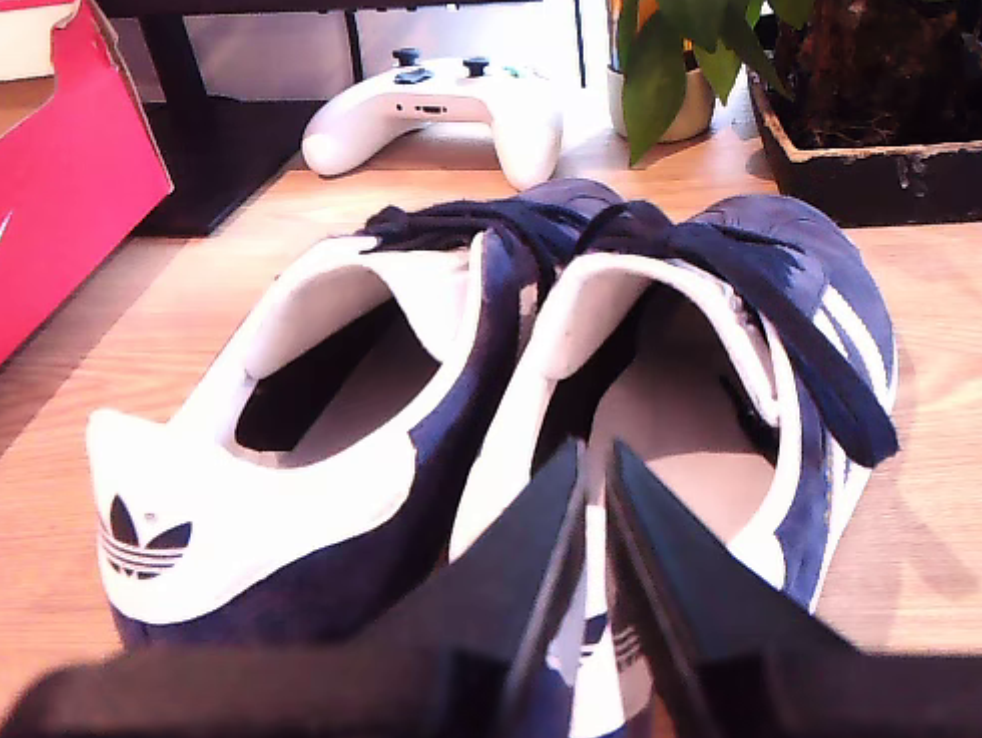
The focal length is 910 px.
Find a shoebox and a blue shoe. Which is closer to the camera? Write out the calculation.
Shoebox: pixel (43, 161), depth ≈ 40.9 cm
Blue shoe: pixel (271, 516), depth ≈ 20.2 cm
Compare the depths: 20.2 < 40.9
Closer: blue shoe
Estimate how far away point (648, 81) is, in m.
0.50
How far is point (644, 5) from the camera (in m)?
0.49
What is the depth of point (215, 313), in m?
0.42
